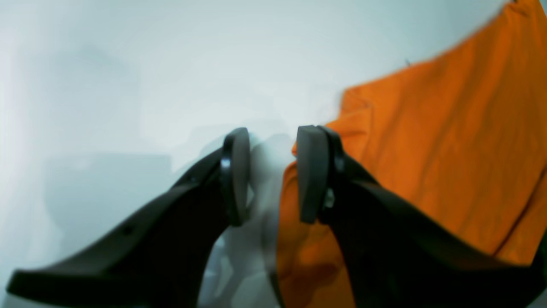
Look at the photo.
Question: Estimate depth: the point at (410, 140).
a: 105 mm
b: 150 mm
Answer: b

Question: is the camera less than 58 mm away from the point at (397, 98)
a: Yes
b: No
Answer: b

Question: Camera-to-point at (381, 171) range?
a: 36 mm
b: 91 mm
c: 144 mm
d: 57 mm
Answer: c

